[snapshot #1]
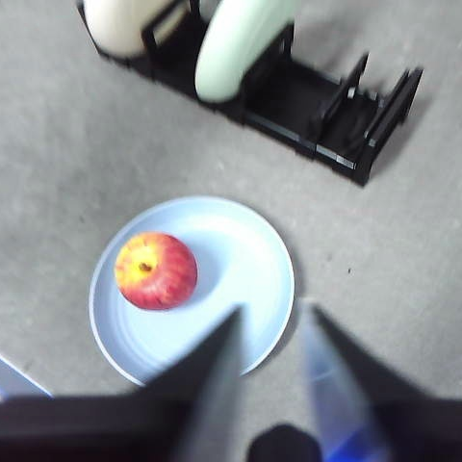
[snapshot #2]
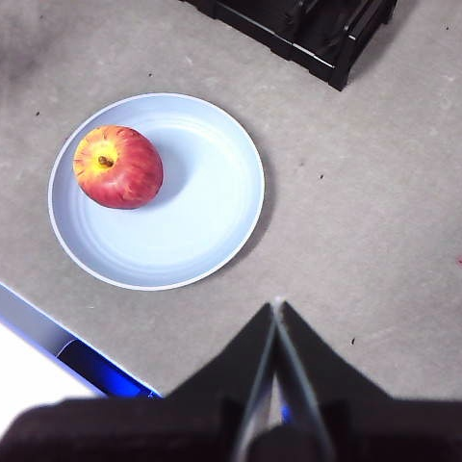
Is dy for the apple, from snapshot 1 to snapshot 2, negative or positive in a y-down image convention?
negative
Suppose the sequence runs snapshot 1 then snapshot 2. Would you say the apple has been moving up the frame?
yes
